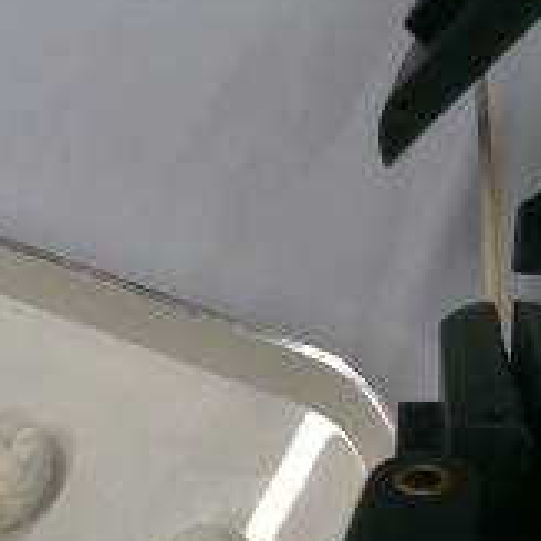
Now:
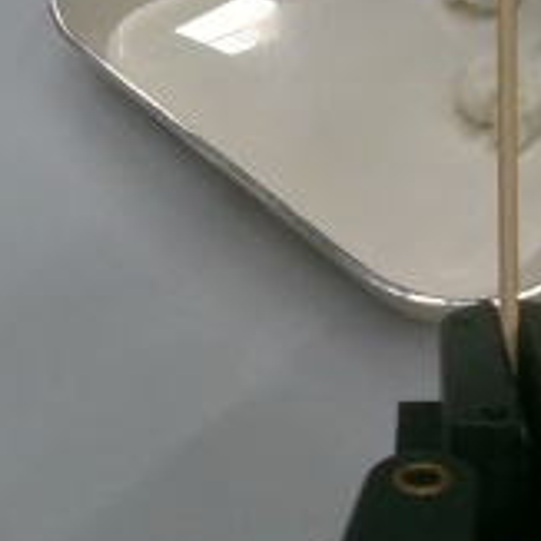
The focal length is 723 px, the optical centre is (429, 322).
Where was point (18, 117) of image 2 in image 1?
out of view
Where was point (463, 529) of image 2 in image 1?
on the gripper
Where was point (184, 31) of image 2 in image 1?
out of view
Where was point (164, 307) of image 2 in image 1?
out of view
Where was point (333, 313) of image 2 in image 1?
out of view
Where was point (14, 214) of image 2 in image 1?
out of view
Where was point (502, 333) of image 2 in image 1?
on the gripper
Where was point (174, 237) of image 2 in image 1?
out of view
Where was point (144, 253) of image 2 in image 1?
out of view
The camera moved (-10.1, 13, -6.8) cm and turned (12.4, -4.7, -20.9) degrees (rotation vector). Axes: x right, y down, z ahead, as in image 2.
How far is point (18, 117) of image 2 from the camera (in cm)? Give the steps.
In image 1: out of view, so can't triangulate
Estimated depth ~ 17.7 cm
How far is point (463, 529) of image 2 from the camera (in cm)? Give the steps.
In image 1: it moves with the camera, so can't triangulate
Estimated depth ~ 6.1 cm
